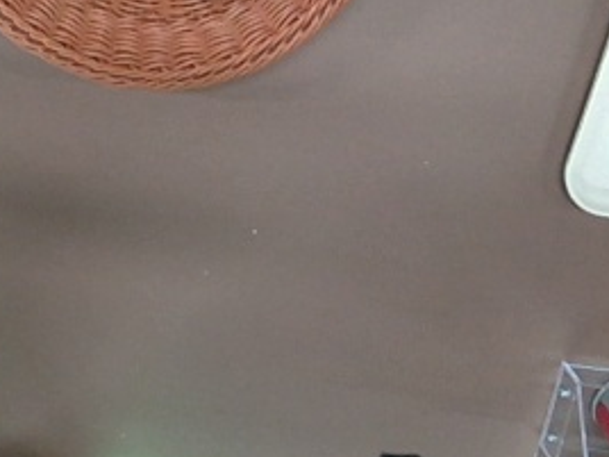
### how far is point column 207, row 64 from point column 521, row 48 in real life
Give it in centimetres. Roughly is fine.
~22cm

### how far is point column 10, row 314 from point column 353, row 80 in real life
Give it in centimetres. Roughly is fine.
~32cm

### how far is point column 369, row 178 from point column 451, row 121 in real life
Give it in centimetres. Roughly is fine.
~7cm

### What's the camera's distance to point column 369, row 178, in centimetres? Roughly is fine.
65cm.

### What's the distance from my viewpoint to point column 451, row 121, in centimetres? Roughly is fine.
Around 63cm.

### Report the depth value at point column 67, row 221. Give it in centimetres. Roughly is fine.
Roughly 64cm from the viewpoint.

